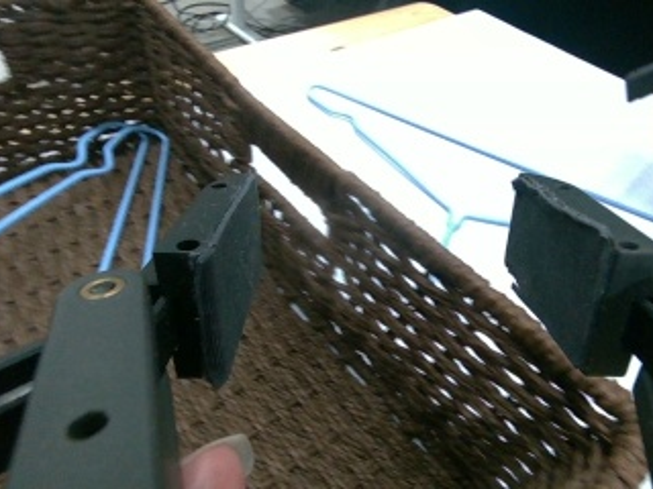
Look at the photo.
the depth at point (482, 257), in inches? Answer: 12.8 in
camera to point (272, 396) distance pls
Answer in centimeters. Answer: 24.1 cm
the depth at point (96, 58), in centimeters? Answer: 32.4 cm
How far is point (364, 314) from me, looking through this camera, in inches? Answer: 8.7 in
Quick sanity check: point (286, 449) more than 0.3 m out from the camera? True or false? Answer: False
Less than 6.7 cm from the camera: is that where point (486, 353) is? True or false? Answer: False
